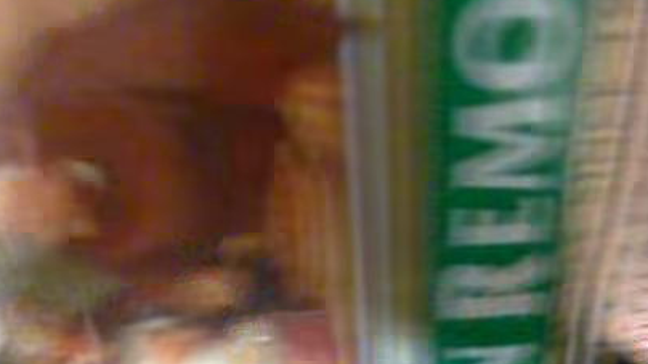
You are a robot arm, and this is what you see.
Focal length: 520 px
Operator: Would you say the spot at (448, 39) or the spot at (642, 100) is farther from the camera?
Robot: The spot at (642, 100) is further.
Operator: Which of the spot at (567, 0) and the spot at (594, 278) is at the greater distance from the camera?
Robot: It's the spot at (594, 278).
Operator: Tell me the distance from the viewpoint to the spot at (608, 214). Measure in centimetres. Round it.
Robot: Close to 9 centimetres.
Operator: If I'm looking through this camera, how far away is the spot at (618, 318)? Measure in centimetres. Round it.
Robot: About 10 centimetres from the camera.
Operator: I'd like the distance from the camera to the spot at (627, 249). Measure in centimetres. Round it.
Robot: Close to 9 centimetres.
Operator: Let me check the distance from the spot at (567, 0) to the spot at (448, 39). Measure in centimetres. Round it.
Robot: My estimate is 1 centimetre.
